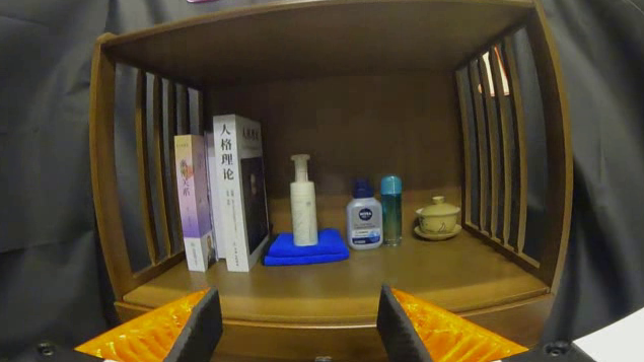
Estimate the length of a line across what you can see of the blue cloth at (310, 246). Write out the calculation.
Real span ≈ 12.7 cm
Opposite edges: (268, 252), (345, 243)
Span in pixels = √((345 − 268)² + (252 − 243)²) = 78 px
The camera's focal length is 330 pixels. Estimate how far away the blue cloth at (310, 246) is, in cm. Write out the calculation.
Distance = focal length × real span ÷ span in pixels = 330 × 12.7 ÷ 78 = 53.7 cm
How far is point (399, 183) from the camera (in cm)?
56.0
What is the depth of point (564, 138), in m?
0.27
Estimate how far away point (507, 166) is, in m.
0.44
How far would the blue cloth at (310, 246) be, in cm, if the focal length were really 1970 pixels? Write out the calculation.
Distance = focal length × real span ÷ span in pixels = 1970 × 12.7 ÷ 78 = 320.8 cm
